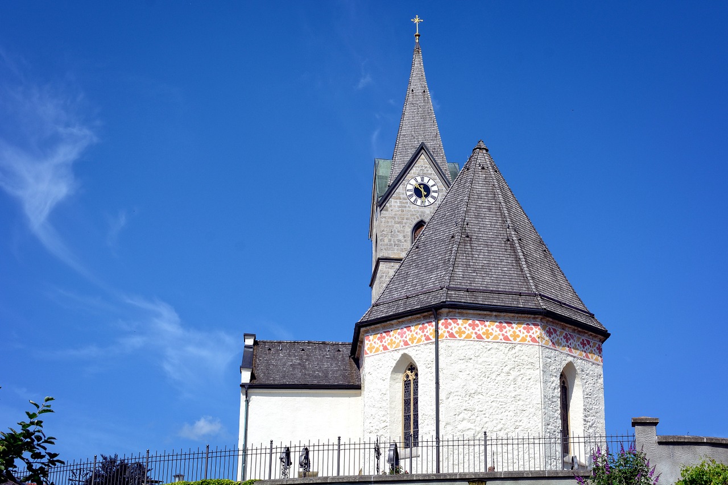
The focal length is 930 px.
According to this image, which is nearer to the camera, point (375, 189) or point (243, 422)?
point (243, 422)

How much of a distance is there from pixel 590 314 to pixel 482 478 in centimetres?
877

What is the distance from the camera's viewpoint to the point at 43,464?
56.6 ft

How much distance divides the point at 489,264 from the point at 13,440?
14579mm

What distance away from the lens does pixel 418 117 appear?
52.1 metres

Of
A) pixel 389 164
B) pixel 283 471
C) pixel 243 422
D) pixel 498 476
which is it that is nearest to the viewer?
pixel 498 476

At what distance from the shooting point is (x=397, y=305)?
88.8 ft

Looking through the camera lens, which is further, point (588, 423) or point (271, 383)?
point (271, 383)

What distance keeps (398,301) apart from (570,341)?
5095mm

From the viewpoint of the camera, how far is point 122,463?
75.0 feet

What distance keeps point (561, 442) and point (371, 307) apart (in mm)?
7051

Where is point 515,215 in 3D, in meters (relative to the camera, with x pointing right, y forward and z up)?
(4.82, 29.52, 0.87)

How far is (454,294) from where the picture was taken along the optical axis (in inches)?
1021

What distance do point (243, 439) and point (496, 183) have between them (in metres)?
11.8

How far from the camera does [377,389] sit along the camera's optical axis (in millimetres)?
26766

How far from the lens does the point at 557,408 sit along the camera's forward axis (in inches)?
999

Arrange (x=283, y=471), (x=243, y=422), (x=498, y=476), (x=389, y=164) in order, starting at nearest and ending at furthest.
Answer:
(x=498, y=476), (x=283, y=471), (x=243, y=422), (x=389, y=164)

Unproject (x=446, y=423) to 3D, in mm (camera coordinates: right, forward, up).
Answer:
(2188, 24641, -4816)

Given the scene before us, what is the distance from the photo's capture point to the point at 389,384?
26.5 m

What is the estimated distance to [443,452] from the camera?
79.7 feet

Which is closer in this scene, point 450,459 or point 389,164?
point 450,459

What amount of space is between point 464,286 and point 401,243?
788 inches

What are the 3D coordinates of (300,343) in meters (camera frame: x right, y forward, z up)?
(-2.33, 33.72, -3.67)
